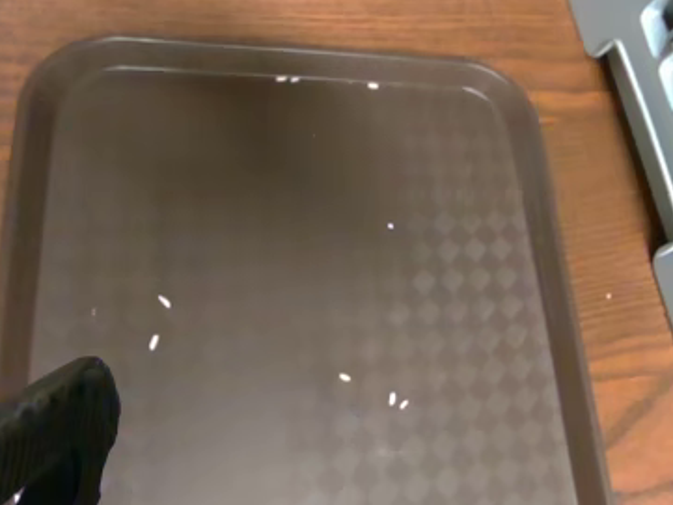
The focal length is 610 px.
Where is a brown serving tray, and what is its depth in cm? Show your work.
Position in the image: (282, 202)
Edges: (0, 272), (563, 272)
Size in the image = 563 - 0 = 563 px
True size ~ 30.6 cm
Distance from the camera = focal length * true size / size in the image = 610 * 30.6 / 563 = 33.2 cm
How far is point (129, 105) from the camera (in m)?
0.333
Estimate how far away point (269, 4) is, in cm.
38.8
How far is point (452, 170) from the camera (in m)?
0.383
